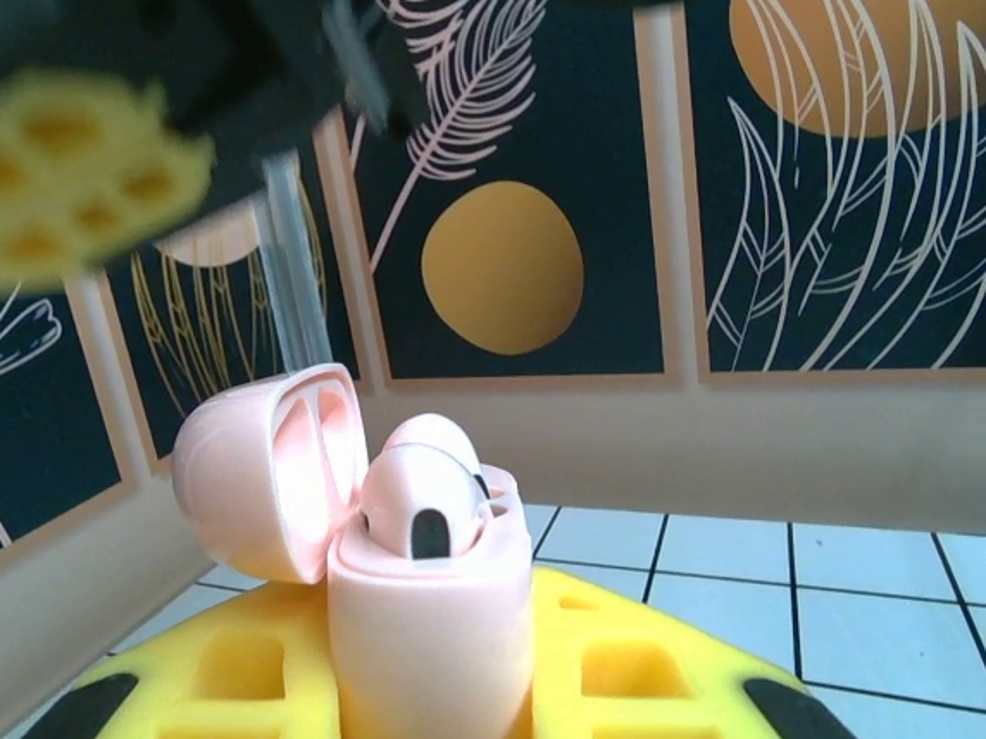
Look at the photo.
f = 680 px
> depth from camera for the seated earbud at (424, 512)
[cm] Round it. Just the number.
7
